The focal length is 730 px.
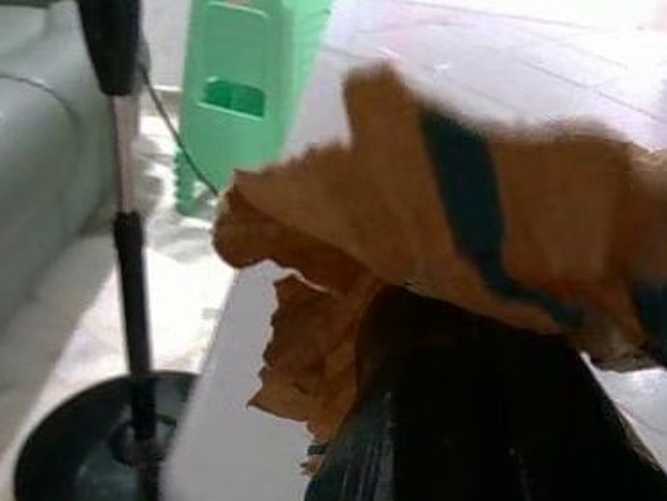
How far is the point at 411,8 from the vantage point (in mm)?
786

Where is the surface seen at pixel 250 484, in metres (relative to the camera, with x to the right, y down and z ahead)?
(-0.024, 0.069, 0.215)

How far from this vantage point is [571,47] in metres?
0.73

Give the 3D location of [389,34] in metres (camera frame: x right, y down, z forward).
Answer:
(0.054, -0.202, 0.680)

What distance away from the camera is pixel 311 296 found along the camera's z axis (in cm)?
9.8

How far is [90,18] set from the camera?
75.7cm

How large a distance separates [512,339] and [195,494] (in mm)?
163

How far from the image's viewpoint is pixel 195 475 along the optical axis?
217 mm

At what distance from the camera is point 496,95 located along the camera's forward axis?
0.57 meters

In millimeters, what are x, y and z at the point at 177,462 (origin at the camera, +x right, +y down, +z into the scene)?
(-46, 63, 221)

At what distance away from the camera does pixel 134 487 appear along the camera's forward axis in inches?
41.27

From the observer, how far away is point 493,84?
1.952ft

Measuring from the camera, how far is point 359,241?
0.246 feet
